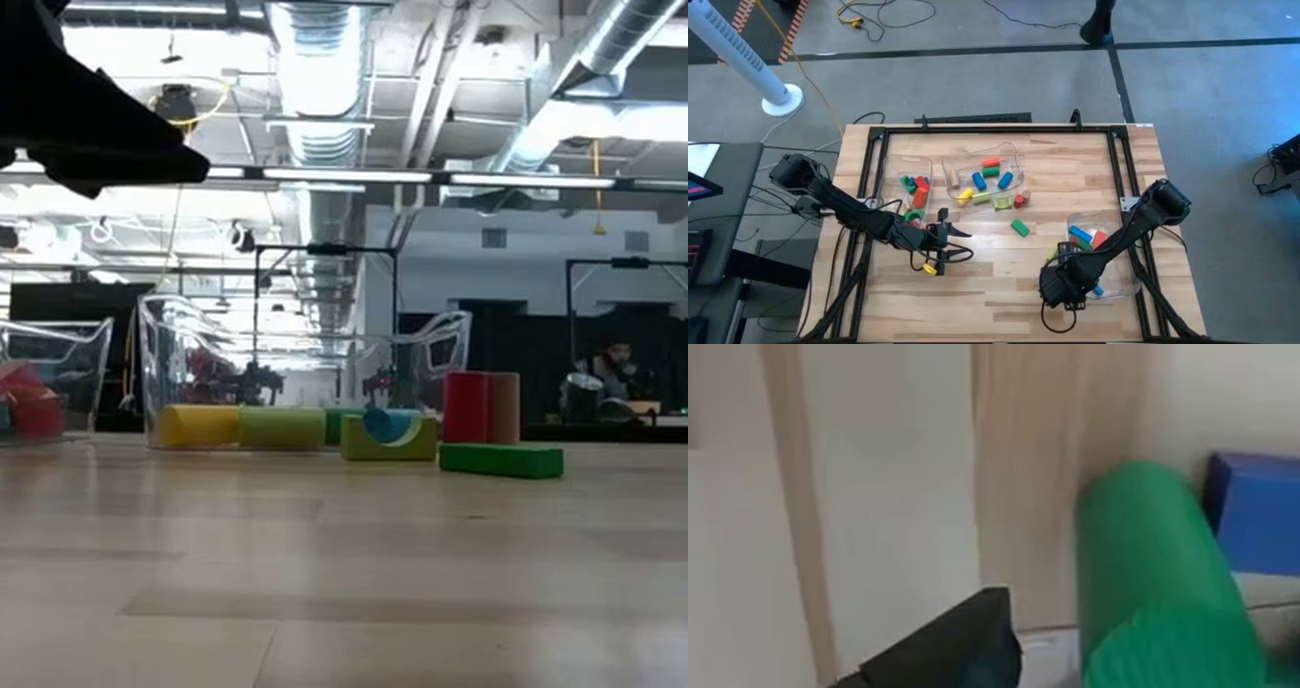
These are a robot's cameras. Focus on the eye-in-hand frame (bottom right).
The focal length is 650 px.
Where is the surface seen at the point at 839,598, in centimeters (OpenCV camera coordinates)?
(-3.7, 2.0, 16.9)

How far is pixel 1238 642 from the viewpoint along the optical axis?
0.096m

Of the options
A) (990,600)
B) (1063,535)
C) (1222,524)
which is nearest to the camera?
(990,600)

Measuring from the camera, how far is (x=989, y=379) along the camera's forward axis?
0.142 m

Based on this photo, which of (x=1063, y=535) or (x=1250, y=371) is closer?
(x=1250, y=371)

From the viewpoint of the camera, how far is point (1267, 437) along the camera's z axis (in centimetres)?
14.1

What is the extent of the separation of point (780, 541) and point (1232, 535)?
0.104 metres

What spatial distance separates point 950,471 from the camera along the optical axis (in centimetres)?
15.2

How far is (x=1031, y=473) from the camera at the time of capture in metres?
0.150

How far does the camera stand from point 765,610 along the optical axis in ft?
0.565

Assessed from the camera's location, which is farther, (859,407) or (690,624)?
(690,624)

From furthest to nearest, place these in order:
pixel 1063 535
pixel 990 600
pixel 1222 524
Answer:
pixel 1063 535
pixel 1222 524
pixel 990 600

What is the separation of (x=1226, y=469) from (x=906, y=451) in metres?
0.071

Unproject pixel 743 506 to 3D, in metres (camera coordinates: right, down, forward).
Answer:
(-0.056, -0.002, 0.160)

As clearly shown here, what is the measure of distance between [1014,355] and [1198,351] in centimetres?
3.9

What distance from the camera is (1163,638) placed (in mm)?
96

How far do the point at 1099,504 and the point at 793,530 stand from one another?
73 mm

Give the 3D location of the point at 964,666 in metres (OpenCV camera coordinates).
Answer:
(-0.003, 0.019, 0.086)

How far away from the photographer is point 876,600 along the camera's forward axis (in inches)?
6.63

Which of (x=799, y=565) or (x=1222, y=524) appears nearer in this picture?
(x=1222, y=524)

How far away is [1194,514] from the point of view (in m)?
0.128

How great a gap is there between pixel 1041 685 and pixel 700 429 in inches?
3.96

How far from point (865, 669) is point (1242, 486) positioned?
8.8 cm
